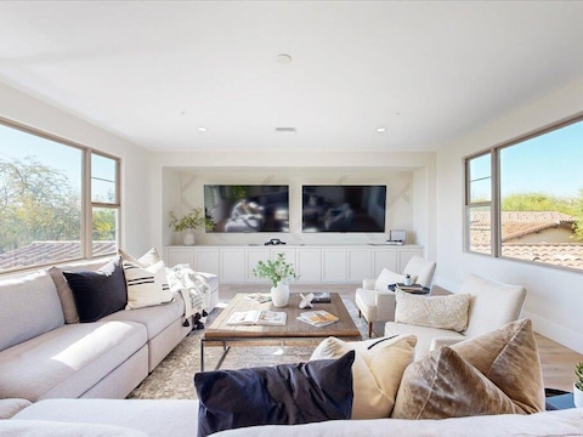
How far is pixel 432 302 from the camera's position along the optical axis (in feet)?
7.29

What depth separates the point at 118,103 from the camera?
3.36 metres

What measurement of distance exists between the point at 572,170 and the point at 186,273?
4128mm

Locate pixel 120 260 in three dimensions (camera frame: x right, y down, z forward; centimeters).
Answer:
(-160, 39, 298)

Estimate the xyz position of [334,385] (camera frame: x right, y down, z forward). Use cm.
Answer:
(12, 46, 86)

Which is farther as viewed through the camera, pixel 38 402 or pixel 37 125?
pixel 37 125

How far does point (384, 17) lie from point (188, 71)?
5.23ft

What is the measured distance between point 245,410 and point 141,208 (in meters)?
5.13

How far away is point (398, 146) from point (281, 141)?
1.97 meters

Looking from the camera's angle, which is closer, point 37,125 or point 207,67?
point 207,67

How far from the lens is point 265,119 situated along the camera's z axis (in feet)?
12.4

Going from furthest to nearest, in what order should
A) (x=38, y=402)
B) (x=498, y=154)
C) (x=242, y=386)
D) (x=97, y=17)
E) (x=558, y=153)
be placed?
(x=498, y=154) > (x=558, y=153) > (x=97, y=17) > (x=38, y=402) > (x=242, y=386)

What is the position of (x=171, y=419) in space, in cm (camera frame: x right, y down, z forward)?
(-49, 83, 130)

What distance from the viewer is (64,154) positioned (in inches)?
151

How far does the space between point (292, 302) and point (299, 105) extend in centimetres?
205

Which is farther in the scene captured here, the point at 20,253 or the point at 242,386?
the point at 20,253

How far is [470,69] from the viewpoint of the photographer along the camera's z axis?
8.24 feet

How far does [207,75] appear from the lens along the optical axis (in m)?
2.69

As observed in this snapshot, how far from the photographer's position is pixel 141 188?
17.4ft

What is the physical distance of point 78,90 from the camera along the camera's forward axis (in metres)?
3.02

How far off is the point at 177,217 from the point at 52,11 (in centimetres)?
452

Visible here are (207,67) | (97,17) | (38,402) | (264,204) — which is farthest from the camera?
(264,204)

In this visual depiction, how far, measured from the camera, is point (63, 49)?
2.31 m
